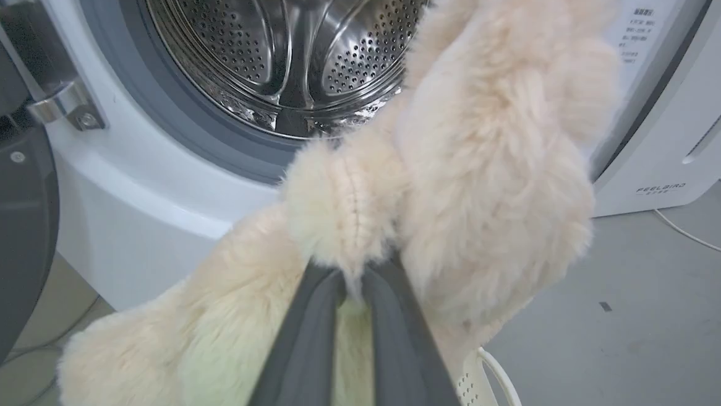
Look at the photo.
**Could you tell me how far apart pixel (241, 142) and pixel (125, 8) really are (cm)? Roughly is fine. Tell me briefly.**
It comes to 14 cm.

**Not the pixel distance, the real one: how far is pixel (174, 156) from pixel (27, 51) (cm)? Roughly is fine. Tell me briefly.**
Roughly 12 cm in a straight line.

**What's the camera's distance to pixel (65, 77) (cm)? Roughly is fine. Tell me briefly.**
I'd say 22 cm.

**Which is more close to camera, pixel (640, 32) or pixel (27, 51)? Tell me briefly.**
Closer: pixel (27, 51)

**Do you think pixel (119, 284) or pixel (125, 8) is closer to the camera? Tell me briefly.**
That's pixel (125, 8).

**How far is pixel (241, 142) from where the picture was taken (cm)? Roughly is fine. Tell me briefly.**
It's 32 cm away.

**what depth is pixel (174, 156) at
I need it in cm. Roughly is fine. Tell me briefly.**
It's about 28 cm away.

